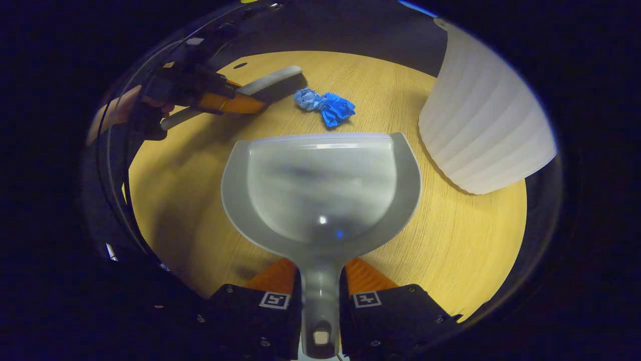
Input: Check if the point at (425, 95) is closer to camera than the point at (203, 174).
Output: no
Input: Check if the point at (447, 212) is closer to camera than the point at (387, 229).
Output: no
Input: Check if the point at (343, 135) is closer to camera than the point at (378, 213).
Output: no
